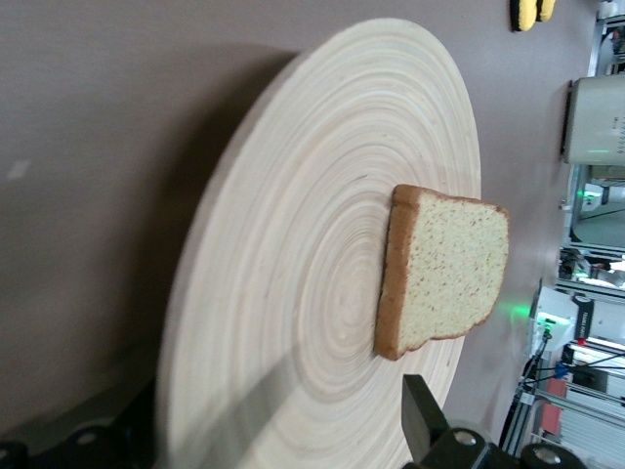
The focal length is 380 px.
### I need the offset from my fingertips to the bread located at x=447, y=241 along my own left/right, up/down and forward/back axes.
Right: 102 millimeters, up: 51 millimeters, forward: 105 millimeters

